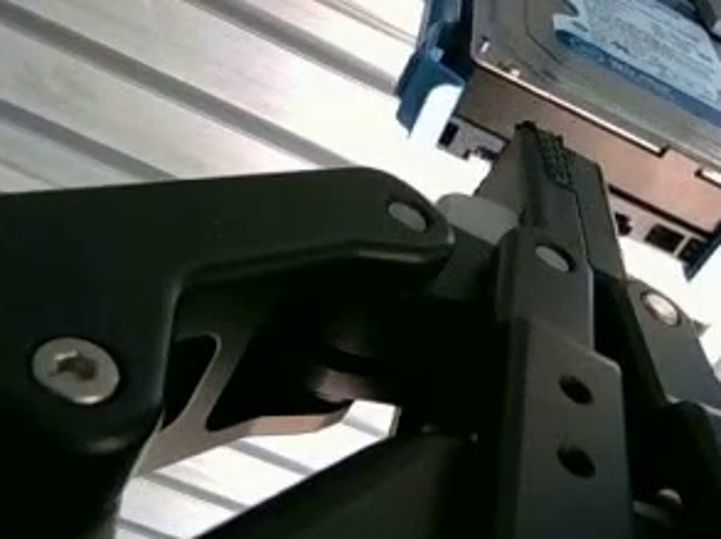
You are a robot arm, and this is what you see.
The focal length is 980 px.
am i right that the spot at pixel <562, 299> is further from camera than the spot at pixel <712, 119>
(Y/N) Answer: N.
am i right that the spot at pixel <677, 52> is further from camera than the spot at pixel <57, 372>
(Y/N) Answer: Y.
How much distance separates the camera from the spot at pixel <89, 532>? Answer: Approx. 78 millimeters.
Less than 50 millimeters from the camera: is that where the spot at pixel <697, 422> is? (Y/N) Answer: N.
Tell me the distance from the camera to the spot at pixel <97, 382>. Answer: Approx. 76 millimeters.
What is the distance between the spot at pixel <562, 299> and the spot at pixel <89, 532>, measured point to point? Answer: Approx. 57 millimeters.
